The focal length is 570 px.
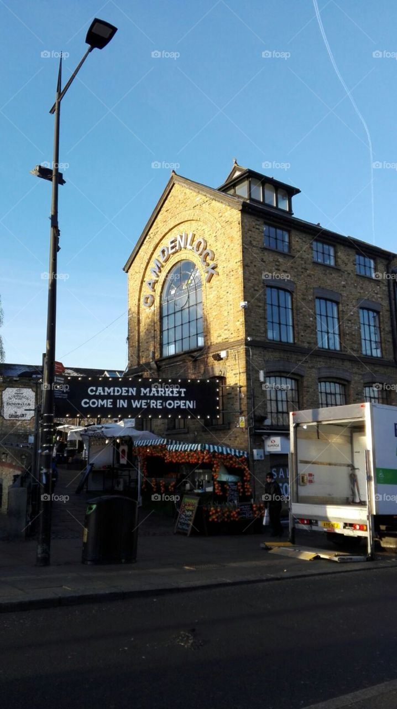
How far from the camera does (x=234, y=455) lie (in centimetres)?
1716

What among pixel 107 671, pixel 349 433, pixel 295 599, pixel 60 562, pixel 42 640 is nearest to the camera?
pixel 107 671

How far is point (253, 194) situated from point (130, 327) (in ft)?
25.7

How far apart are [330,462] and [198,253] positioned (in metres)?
9.95

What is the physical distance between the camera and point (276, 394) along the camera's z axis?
19406 mm

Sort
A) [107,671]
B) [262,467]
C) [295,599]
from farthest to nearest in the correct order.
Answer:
1. [262,467]
2. [295,599]
3. [107,671]

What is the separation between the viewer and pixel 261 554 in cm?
1269

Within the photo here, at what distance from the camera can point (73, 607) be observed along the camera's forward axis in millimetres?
7828

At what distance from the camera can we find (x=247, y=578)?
9.86 m

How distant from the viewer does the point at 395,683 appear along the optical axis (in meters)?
4.95

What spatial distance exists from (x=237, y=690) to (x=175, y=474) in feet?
47.9

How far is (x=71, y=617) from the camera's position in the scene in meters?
7.25

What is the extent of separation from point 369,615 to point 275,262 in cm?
1450

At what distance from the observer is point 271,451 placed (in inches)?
717

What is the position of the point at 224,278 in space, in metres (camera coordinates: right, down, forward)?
(0.90, -2.66, 20.02)

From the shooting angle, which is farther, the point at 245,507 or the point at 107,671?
the point at 245,507

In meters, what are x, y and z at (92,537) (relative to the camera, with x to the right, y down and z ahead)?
(-2.01, 3.44, 10.80)

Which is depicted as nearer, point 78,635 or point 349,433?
point 78,635

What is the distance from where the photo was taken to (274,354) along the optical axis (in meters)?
19.4

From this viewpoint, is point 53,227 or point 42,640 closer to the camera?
point 42,640

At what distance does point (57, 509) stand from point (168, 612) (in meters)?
11.6

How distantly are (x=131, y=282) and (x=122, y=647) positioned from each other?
20.9m

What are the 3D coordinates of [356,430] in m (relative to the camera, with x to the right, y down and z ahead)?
(4.20, 2.01, 15.23)
